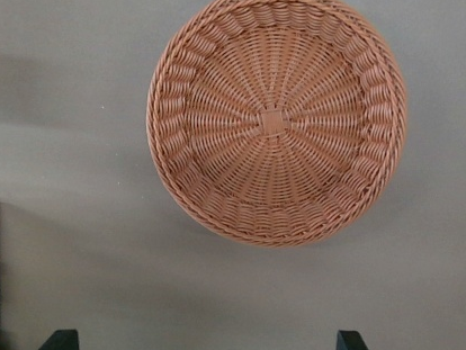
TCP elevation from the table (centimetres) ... 40.9
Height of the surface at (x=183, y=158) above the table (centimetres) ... 2.4
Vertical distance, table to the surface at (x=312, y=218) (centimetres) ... 3.3
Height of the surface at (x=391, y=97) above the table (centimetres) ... 5.6
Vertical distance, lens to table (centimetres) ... 55.3
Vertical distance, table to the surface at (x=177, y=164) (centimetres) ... 3.4
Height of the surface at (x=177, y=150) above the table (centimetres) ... 2.7
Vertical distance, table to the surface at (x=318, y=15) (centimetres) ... 4.7
